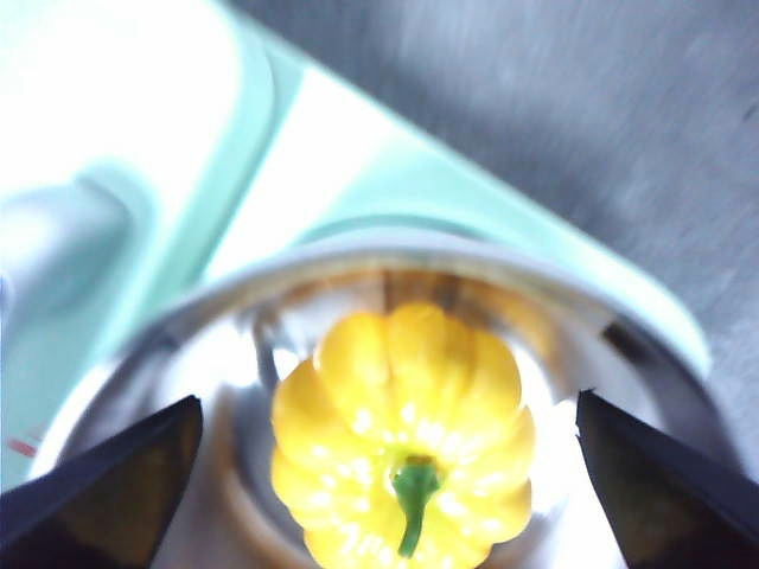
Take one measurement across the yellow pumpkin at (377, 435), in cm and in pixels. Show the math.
Physical span ≈ 7.1 cm
Edge pixels: (274, 435), (536, 435)
Span in the image = 536 − 274 = 262 px
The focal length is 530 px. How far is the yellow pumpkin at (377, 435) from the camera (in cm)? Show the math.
Distance from the camera = focal length × physical span ÷ span in the image = 530 × 7.1 ÷ 262 = 14.4 cm
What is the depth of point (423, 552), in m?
0.147
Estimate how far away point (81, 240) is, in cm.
13.7
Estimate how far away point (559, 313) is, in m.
0.157
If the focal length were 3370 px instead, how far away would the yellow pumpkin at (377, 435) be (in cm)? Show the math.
Distance from the camera = focal length × physical span ÷ span in the image = 3370 × 7.1 ÷ 262 = 91.3 cm
